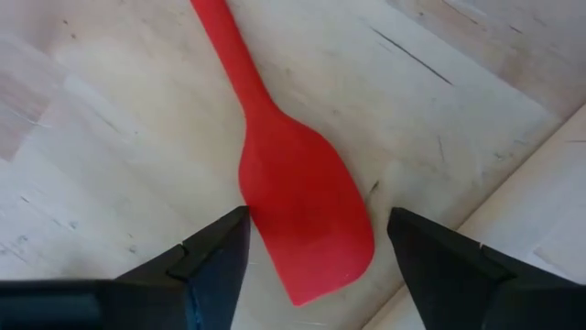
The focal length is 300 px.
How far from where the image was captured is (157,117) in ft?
0.38

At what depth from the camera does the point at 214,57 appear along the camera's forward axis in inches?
4.44

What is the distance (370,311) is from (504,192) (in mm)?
66

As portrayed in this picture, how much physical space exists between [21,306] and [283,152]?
7.8 centimetres

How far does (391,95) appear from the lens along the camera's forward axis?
102mm

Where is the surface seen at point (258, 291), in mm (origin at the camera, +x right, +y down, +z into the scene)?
(-15, 49, 117)

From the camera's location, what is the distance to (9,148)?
11.5 cm

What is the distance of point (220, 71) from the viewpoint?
11.3cm

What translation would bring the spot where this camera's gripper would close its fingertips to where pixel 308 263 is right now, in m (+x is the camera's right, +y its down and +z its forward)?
(-0.005, 0.016, 0.000)

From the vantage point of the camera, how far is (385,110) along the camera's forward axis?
0.337 feet

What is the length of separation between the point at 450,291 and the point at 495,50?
0.08 m

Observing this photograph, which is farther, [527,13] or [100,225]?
[100,225]

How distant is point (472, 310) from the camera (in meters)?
0.07

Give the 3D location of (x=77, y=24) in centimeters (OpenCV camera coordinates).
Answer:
(-8.3, -5.4, 11.1)

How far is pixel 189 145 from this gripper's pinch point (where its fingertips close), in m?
0.06

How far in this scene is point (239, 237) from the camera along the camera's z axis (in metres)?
0.09

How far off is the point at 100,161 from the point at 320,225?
8.9 centimetres

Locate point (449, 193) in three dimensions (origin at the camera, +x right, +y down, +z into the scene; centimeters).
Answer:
(5.4, 0.9, 10.5)

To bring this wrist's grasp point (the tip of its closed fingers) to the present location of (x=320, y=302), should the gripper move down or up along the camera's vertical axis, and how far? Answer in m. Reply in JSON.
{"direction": "down", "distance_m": 0.034}

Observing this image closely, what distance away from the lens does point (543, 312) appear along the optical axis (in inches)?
1.94

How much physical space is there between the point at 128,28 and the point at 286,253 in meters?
0.10

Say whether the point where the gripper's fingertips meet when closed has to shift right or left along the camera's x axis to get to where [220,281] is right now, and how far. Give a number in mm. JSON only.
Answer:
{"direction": "left", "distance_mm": 29}

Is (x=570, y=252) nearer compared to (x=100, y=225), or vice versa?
(x=570, y=252)

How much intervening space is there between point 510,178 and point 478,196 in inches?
0.45
